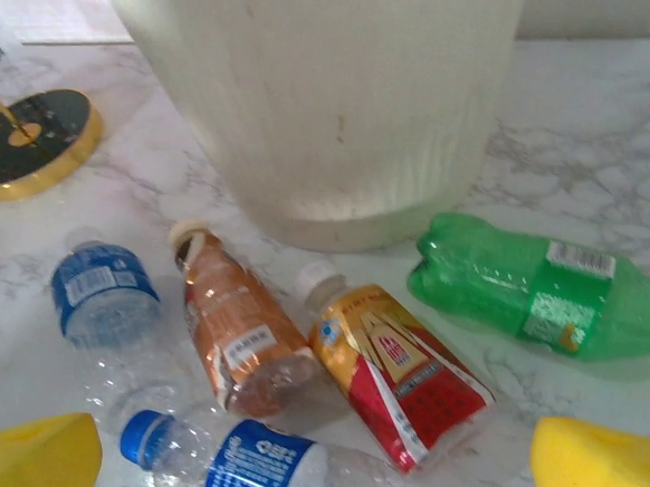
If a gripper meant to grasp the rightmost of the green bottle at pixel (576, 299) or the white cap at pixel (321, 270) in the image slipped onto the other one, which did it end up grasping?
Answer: The white cap
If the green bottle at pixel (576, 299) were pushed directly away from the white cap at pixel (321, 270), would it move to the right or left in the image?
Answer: Right
